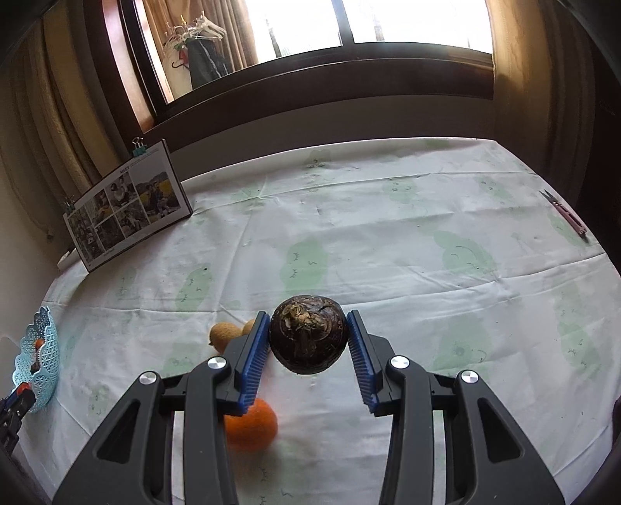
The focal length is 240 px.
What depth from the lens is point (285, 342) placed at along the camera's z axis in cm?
9.8

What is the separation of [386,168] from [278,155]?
0.187 m

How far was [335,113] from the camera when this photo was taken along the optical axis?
0.574m

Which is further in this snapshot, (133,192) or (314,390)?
(133,192)

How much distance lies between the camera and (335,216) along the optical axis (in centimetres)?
26.6

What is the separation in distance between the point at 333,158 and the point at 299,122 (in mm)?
321

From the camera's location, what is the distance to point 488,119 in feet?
1.608

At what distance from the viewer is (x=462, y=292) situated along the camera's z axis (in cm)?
16.1

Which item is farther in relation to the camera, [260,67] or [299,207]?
[260,67]

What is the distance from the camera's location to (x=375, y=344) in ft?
0.288

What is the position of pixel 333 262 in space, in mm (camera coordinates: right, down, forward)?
(23, 5, 218)

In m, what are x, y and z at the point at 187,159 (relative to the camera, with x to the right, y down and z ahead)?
(-0.409, -0.328, 0.682)

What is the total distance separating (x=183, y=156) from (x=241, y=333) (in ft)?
2.448

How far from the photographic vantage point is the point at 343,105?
55.7cm

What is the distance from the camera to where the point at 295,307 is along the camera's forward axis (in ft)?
0.348

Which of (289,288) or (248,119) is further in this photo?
(248,119)

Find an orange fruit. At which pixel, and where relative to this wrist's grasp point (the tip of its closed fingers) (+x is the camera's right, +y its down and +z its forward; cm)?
[251,427], offset (-3.3, 5.8, -2.5)

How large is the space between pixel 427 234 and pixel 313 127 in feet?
1.733
